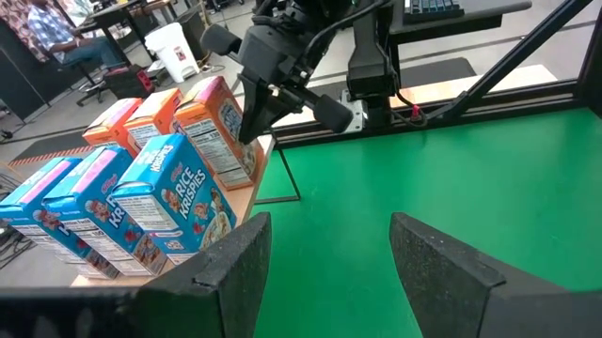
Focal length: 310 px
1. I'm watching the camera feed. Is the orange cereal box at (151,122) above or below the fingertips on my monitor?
Above
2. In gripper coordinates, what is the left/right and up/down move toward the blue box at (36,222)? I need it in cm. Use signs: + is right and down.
(-25.1, 8.0)
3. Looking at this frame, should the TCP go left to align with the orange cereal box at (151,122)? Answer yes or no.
Yes
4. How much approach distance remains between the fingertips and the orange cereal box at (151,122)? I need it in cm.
23.5
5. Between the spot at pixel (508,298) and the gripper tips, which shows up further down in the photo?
The spot at pixel (508,298)
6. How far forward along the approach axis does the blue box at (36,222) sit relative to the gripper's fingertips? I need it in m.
0.141
